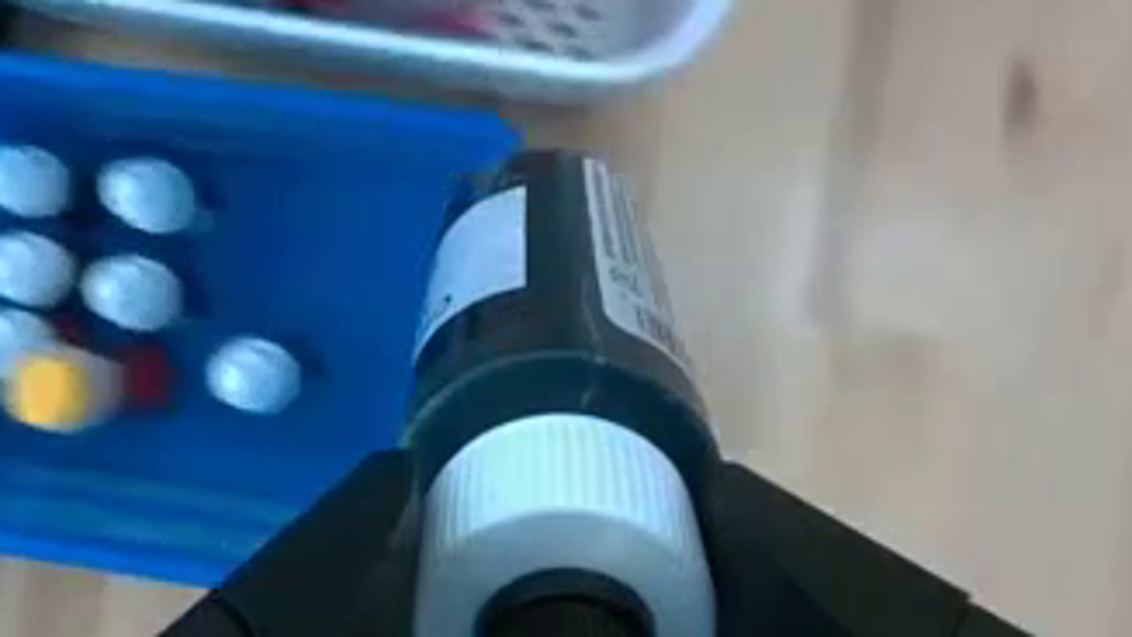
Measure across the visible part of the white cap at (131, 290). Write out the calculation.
True size ≈ 2.5 cm
Edges: (86, 268), (179, 314)
Size in the image = √((179 - 86)² + (314 - 268)²) = 104 px
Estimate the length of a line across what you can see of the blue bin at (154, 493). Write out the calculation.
True size ≈ 11.2 cm
Edges: (131, 574), (202, 77)
Size in the image = √((202 - 131)² + (574 - 77)²) = 502 px
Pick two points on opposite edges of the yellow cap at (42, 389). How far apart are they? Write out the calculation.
True size ≈ 2.4 cm
Edges: (1, 389), (115, 389)
Size in the image = 115 - 1 = 114 px
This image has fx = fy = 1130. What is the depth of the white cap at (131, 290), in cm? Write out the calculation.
Distance = focal length × true size / size in the image = 1130 × 2.5 / 104 = 27.2 cm
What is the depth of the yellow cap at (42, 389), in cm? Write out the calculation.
Distance = focal length × true size / size in the image = 1130 × 2.4 / 114 = 23.8 cm
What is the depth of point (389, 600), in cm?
8.3
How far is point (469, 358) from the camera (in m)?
0.114
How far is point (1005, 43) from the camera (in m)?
0.294
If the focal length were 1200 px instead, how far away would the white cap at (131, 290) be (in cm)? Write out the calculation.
Distance = focal length × true size / size in the image = 1200 × 2.5 / 104 = 28.8 cm
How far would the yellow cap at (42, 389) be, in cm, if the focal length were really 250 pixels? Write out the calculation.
Distance = focal length × true size / size in the image = 250 × 2.4 / 114 = 5.3 cm
